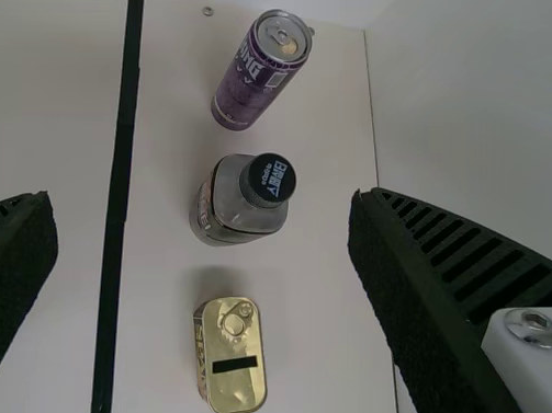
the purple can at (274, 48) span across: 5.3 centimetres.
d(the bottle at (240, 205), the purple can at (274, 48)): 13.9 centimetres.
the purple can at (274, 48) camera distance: 36.9 centimetres.
